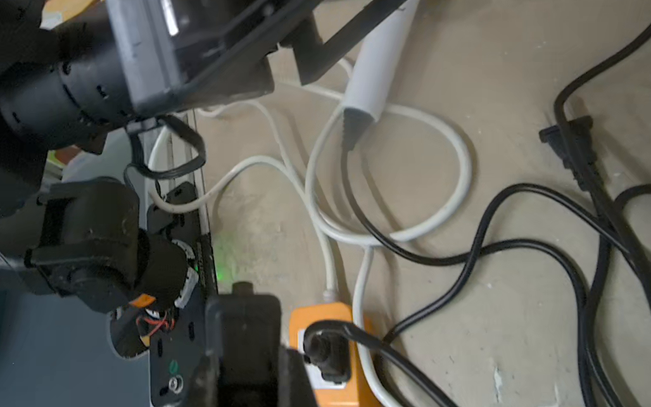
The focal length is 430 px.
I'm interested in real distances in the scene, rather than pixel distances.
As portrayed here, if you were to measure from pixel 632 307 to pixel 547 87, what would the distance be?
136 mm

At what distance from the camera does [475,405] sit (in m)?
0.285

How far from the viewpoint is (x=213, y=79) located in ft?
0.372

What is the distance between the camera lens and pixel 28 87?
173 mm

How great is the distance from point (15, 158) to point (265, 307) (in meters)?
0.174

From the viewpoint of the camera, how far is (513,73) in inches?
13.29

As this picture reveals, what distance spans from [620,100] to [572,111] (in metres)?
0.024

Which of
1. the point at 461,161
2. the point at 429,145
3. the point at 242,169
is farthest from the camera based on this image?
the point at 242,169

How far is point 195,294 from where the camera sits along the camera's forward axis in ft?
1.298

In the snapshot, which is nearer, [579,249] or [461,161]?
[579,249]

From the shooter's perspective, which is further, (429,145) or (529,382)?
(429,145)

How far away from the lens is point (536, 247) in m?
0.295

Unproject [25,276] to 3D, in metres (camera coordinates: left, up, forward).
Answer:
(0.219, -0.051, 0.284)

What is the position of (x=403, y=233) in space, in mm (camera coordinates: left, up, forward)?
(-50, -17, 319)

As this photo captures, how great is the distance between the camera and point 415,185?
344 millimetres

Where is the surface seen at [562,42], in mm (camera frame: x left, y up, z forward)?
(-162, 108, 328)

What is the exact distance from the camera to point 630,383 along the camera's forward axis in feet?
0.852

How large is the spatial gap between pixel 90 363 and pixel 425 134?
40.5cm

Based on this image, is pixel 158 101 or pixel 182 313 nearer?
pixel 158 101

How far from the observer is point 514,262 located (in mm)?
299

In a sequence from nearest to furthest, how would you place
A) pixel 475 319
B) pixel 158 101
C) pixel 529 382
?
pixel 158 101 → pixel 529 382 → pixel 475 319

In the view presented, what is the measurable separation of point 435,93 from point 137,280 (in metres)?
0.284

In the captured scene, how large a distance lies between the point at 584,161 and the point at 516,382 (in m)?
0.124
